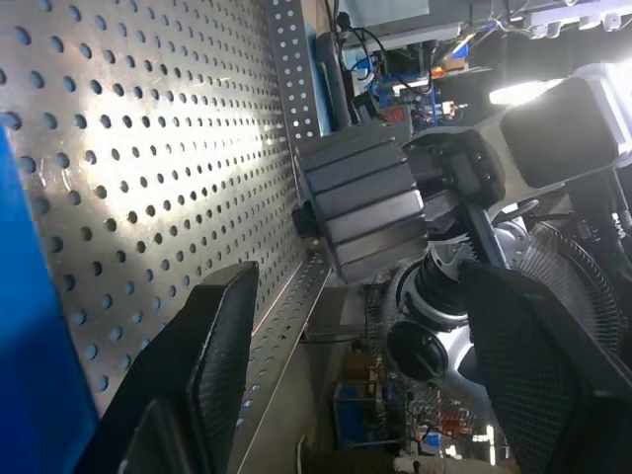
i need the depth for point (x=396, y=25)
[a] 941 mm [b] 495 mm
a
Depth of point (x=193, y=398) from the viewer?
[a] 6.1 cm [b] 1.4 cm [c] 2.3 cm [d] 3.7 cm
a
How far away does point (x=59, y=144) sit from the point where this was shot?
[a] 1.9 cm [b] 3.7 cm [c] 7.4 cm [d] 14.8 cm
d
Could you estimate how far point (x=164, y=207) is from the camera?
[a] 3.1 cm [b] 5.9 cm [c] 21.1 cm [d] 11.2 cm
c
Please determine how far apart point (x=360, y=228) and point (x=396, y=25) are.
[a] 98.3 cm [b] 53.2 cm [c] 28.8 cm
a
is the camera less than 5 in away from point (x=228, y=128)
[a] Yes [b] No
b
